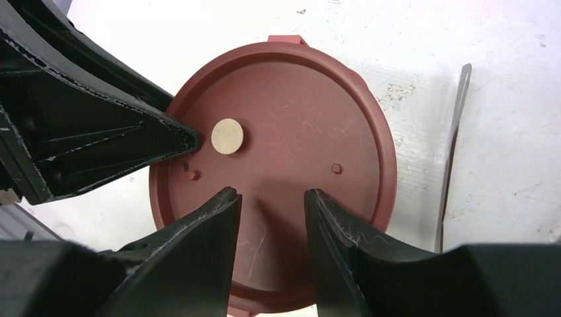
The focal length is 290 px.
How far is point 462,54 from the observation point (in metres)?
0.270

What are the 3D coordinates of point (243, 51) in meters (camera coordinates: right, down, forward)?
(-0.019, -0.059, 0.159)

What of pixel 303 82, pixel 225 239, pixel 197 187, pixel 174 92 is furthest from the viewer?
pixel 174 92

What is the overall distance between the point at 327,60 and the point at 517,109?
0.711ft

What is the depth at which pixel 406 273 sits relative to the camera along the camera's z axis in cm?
4.5

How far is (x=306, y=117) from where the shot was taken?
0.149m

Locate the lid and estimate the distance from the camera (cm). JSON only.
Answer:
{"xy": [292, 126], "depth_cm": 15.2}

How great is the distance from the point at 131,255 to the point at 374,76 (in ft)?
0.950

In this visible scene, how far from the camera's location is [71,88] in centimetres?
11.9

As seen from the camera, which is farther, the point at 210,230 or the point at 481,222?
the point at 481,222

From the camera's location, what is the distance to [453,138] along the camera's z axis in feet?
0.872

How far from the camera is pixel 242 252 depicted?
15.7cm

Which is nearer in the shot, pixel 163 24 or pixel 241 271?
pixel 241 271

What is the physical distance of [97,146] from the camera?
13.7 cm

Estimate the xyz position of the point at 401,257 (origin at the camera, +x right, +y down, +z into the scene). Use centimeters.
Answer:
(2.7, 2.2, 6.2)

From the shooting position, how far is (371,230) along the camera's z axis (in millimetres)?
90

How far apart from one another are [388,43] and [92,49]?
26.4 centimetres

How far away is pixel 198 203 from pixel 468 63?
27.3cm
